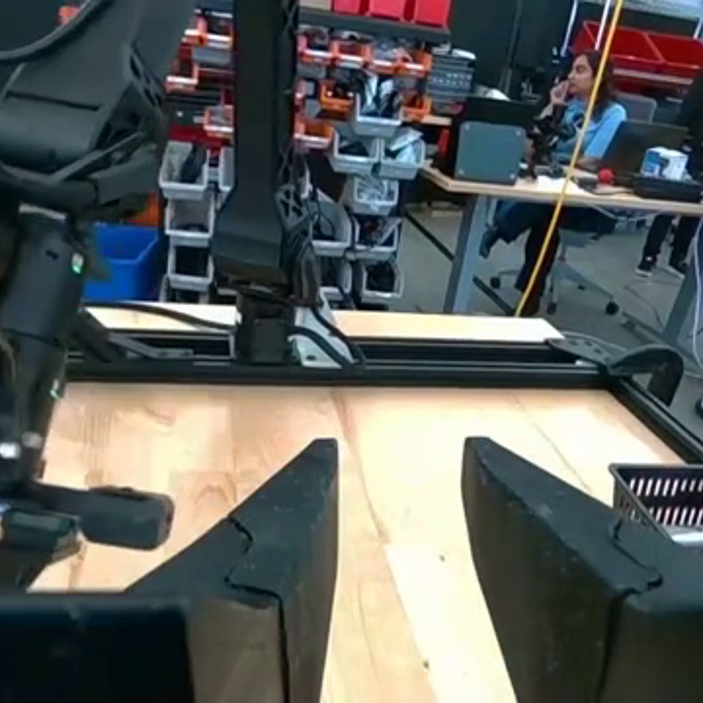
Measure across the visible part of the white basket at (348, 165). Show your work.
Physical size ~ 15.6 cm
Opposite edges: (332, 149), (378, 159)
Size in pixels = sqrt((378 - 332)**2 + (159 - 149)**2) = 47 px
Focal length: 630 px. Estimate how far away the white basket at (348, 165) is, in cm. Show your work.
Distance from the camera = focal length * physical size / size in pixels = 630 * 15.6 / 47 = 209.1 cm
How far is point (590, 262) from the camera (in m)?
3.75
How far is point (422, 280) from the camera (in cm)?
310.4
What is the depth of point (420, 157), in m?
2.11
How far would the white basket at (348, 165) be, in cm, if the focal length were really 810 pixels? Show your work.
Distance from the camera = focal length * physical size / size in pixels = 810 * 15.6 / 47 = 268.9 cm
